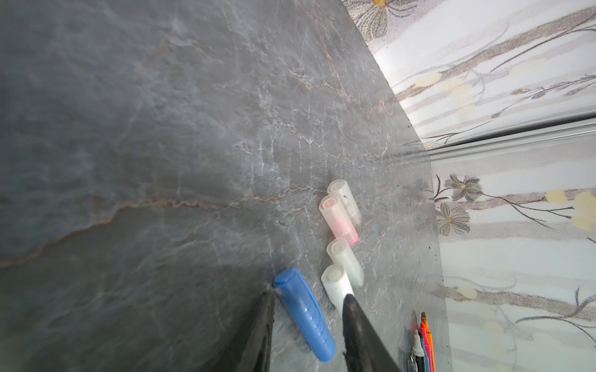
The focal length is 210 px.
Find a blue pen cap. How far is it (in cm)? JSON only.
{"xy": [296, 296], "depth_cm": 10.0}
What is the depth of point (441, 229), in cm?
68.8
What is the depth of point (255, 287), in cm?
9.3
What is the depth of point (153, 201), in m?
0.066
